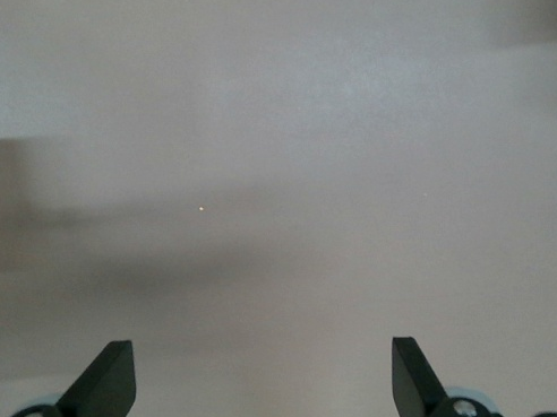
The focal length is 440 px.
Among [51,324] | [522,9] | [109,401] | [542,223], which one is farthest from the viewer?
[51,324]

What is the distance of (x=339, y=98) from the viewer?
0.581 metres

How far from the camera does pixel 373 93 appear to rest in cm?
57.8

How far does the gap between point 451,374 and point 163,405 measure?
429 millimetres

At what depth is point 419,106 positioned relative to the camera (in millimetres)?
579

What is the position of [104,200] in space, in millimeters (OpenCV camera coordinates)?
(-242, -12, 618)

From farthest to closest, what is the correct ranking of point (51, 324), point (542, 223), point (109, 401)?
point (51, 324), point (542, 223), point (109, 401)

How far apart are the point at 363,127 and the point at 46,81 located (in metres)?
0.433

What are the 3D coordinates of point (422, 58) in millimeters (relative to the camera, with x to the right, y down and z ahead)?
(192, -201, 568)

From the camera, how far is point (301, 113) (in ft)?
1.925

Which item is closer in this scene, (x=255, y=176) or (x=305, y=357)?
(x=255, y=176)

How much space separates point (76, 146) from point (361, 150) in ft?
1.284

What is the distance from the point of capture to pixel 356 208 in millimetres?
608

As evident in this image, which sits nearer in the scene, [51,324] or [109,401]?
[109,401]

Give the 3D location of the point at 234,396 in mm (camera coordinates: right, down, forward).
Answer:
(-64, 279, 664)

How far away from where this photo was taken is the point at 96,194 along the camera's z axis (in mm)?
617

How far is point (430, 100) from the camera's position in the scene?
1.894ft

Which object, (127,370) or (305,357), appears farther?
(305,357)

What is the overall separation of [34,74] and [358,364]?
2.000ft

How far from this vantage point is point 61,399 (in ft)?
0.408

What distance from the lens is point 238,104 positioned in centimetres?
58.7

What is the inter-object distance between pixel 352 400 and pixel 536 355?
0.910ft

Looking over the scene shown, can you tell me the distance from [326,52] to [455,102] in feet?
0.613
